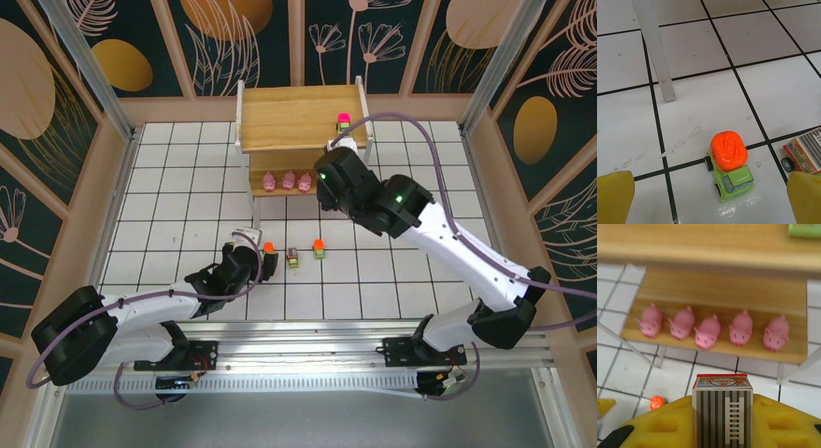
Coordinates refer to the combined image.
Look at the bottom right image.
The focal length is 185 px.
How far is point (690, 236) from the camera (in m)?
0.123
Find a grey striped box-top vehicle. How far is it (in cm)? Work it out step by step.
Pixel: (722, 403)
Edge pixels: (692, 410), (752, 410)
Span in the image = 752 - 692 = 60 px
Real span ≈ 2.5 cm
Depth = focal length * real span / span in the image = 185 * 2.5 / 60 = 7.7 cm
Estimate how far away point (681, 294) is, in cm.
31.9
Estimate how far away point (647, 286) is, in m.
0.332
